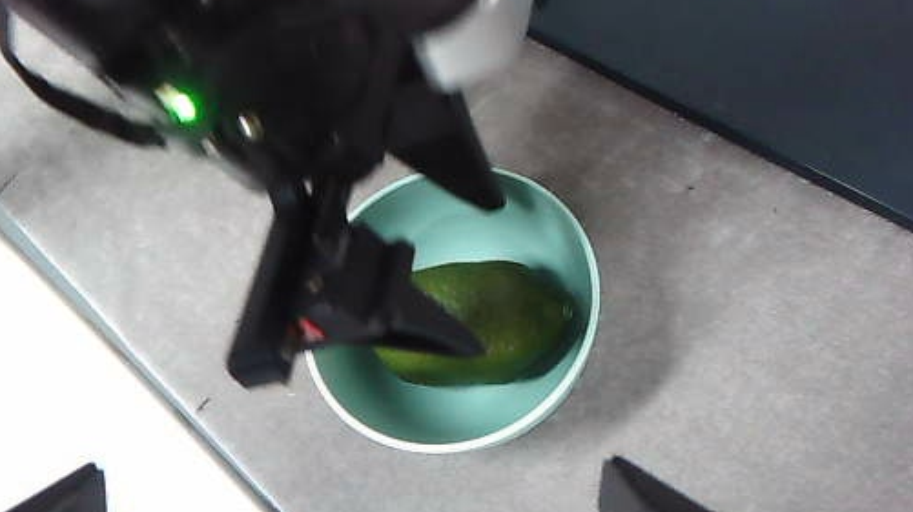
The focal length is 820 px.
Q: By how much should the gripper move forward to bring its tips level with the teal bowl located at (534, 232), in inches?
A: Estimated 8.8 inches.
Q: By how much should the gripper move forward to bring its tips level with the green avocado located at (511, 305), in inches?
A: Estimated 7.6 inches.
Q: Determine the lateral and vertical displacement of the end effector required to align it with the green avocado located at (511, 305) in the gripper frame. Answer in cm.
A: Move the gripper 6.1 centimetres right and 5.1 centimetres down.
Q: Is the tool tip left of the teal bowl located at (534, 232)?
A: Yes
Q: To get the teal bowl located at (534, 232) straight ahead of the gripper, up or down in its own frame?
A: In the gripper's frame, the vertical direction toward the teal bowl located at (534, 232) is down.
